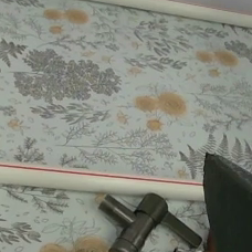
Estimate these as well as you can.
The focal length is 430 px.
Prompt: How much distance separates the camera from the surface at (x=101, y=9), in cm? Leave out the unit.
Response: 73.8

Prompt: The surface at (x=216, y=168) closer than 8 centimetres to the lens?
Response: No

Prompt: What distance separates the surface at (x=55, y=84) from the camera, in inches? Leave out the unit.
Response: 23.3

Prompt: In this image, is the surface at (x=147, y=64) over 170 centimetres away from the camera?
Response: No

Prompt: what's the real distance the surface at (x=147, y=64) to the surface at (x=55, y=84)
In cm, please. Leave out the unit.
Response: 16.0

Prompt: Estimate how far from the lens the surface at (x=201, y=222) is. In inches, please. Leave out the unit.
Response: 20.4

